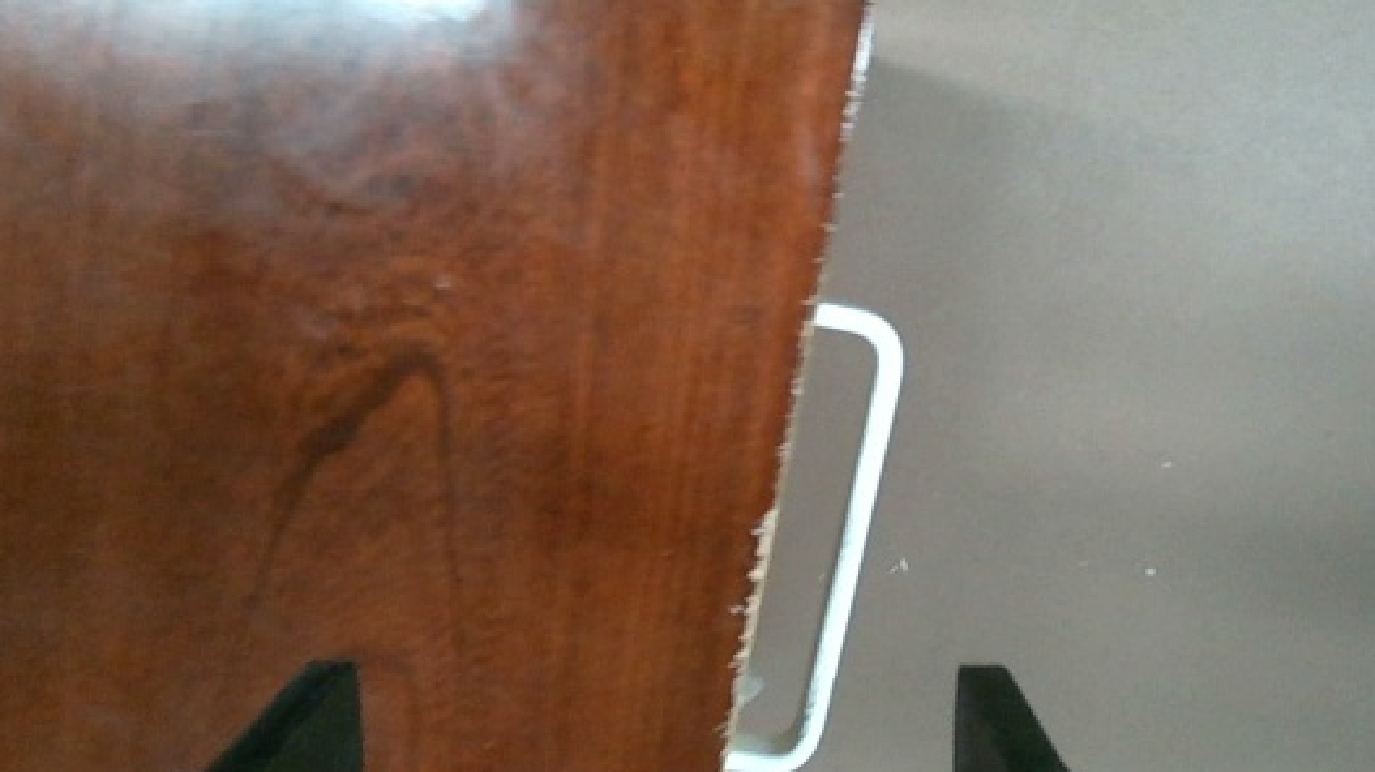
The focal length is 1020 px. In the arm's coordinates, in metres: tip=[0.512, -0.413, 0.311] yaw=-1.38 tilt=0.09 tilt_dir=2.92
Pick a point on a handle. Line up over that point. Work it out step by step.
Handle: pixel (778, 755)
Going straight down, the gripper lands at: (696, 497)
Offset right in the picture ≈ 0.022 m
Offset up in the picture ≈ -0.113 m
Picture right, in the arm's axes = (cos(yaw), sin(yaw)) = (cos(-1.38), sin(-1.38)) = (0.190, -0.982)
Picture up, in the arm's axes = (-sin(yaw), cos(yaw)) = (0.982, 0.190)
Move = offset right × picture right + offset up × picture up = 0.022 × (0.190, -0.982) + (-0.113) × (0.982, 0.190) = (-0.107, -0.043) m
New position = tip + move = (0.512, -0.413) + (-0.107, -0.043) = (0.405, -0.456) m
Length of the move = √((-0.107)² + (-0.043)²) = 0.115 m
Lined up before moving (within 0.02 m)? 0.115 ≥ 0.02, so no
